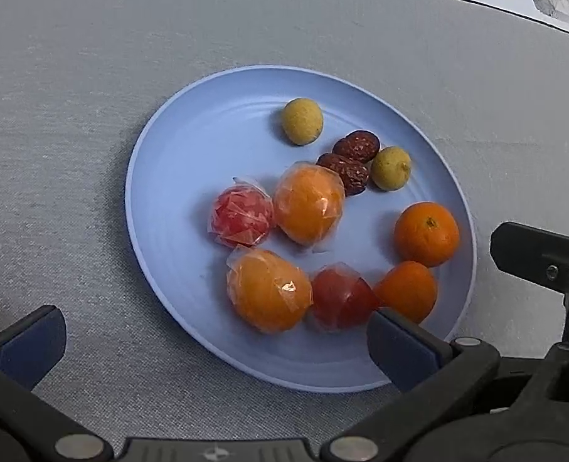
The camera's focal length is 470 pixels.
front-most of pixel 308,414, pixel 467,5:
pixel 308,414
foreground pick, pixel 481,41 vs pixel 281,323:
pixel 281,323
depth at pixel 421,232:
25 centimeters
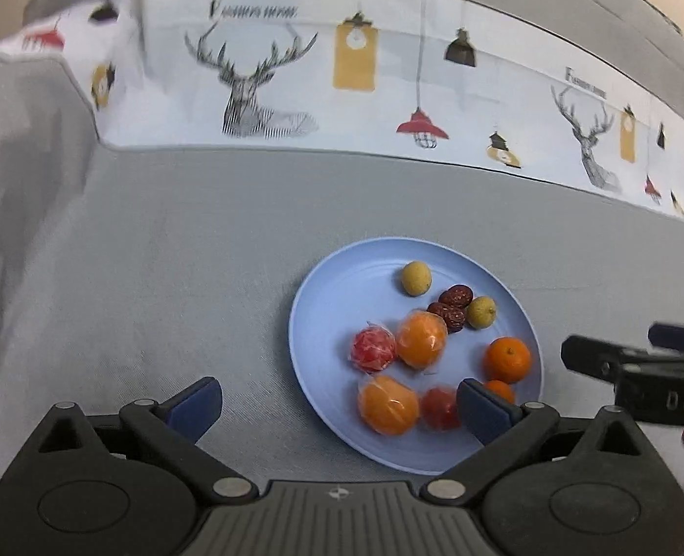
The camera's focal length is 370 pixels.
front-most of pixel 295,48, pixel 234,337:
pixel 234,337
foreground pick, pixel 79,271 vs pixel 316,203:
pixel 79,271
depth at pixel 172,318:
25 centimeters
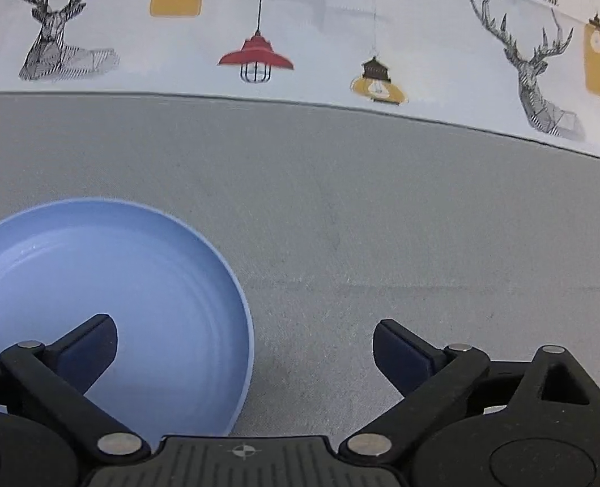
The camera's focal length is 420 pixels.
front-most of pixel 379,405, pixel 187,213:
pixel 379,405
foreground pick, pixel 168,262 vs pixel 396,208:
pixel 168,262
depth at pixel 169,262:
25 centimeters
